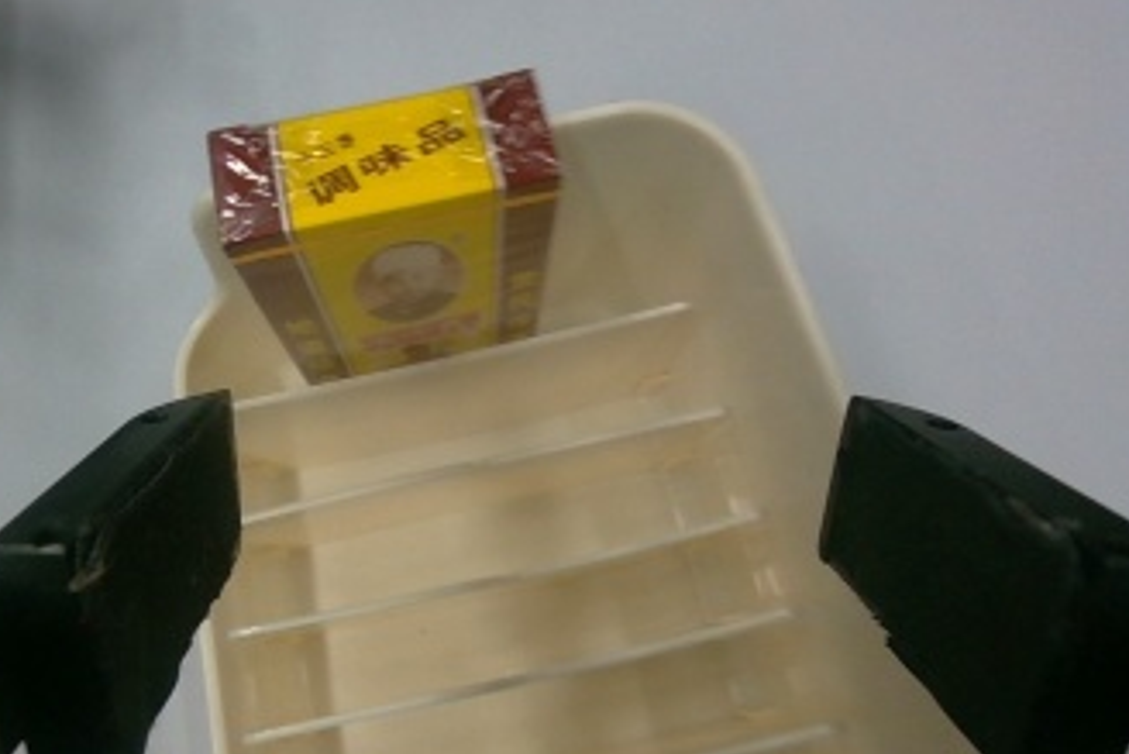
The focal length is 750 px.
Set the gripper width for the seasoning box: how wide is it, in centimeters?
5.7 cm
